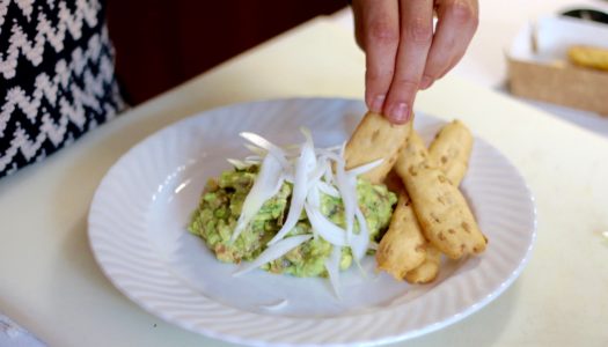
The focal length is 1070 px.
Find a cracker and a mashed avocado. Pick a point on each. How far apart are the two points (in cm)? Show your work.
Cracker: at (438, 204), depth ≈ 63.4 cm
Mashed avocado: at (272, 220), depth ≈ 63.1 cm
Offset in the image plane ≈ 9.8 cm
Depth offset = 63.4 - 63.1 = 0.3 cm
Total distance = sqrt(offset in the image plane^2 + depth offset^2) = sqrt(9.8^2 + 0.3^2) = 9.8 cm
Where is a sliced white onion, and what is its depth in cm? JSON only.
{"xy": [298, 189], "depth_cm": 61.9}
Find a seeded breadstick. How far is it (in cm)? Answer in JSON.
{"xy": [454, 170], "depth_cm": 68.0}
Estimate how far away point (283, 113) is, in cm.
75.6
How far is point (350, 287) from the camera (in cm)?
61.6
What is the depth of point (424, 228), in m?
0.630
